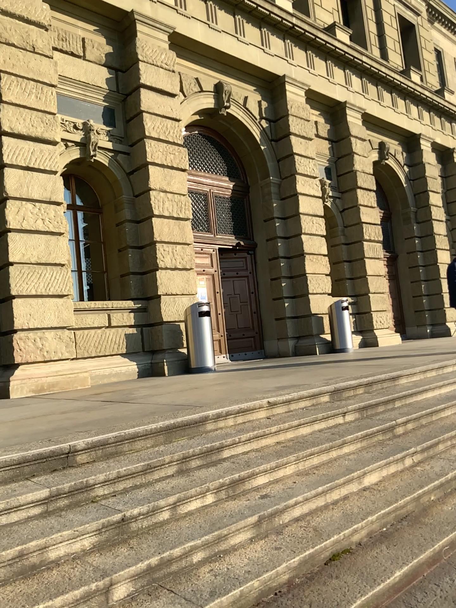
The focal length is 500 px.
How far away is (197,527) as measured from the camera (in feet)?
8.79

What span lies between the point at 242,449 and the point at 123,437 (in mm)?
840

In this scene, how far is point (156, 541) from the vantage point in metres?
2.52

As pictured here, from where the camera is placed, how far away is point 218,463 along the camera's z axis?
3354mm

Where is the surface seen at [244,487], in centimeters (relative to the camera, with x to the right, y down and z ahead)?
(11, 118, 312)

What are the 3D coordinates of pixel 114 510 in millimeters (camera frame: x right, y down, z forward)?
(-598, 1130, 2664)

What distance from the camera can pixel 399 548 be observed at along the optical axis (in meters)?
2.76

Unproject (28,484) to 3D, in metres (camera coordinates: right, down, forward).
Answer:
(-1.08, 1.02, 2.74)

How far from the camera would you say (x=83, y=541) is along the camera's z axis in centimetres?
243

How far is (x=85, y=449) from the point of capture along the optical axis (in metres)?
3.17

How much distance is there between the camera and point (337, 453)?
3.78 m

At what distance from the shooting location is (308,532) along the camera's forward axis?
2.83 m

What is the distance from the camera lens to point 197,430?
12.3ft

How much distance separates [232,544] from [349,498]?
97 cm
